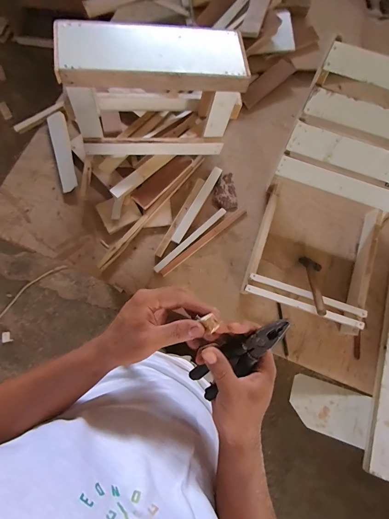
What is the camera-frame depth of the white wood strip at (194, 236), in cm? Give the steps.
Edge pixels: (154, 271), (225, 209)
Real span parallel to the image plane ≈ 25.1 cm
Apparent span = √((225 - 154)² + (271 - 209)²) = 94 px
Focal length ≈ 270 px
Distance from the camera = focal length · real span / apparent span = 270 · 25.1 / 94 = 72.1 cm
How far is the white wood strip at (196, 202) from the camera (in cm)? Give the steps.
Edge pixels: (219, 168), (173, 242)
Real span parallel to the image plane ≈ 24.0 cm
Apparent span = √((219 - 173)² + (242 - 168)²) = 87 px
Distance from the camera = focal length · real span / apparent span = 270 · 24.0 / 87 = 74.5 cm
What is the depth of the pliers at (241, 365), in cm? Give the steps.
Edge pixels: (193, 380), (282, 319)
Real span parallel to the image plane ≈ 13.0 cm
Apparent span = √((282 - 193)² + (380 - 319)²) = 108 px
Distance from the camera = focal length · real span / apparent span = 270 · 13.0 / 108 = 32.5 cm
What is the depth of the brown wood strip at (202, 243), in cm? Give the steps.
Edge pixels: (159, 273), (244, 209)
Real span parallel to the image plane ≈ 28.9 cm
Apparent span = √((244 - 159)² + (273 - 209)²) = 106 px
Distance from the camera = focal length · real span / apparent span = 270 · 28.9 / 106 = 73.6 cm
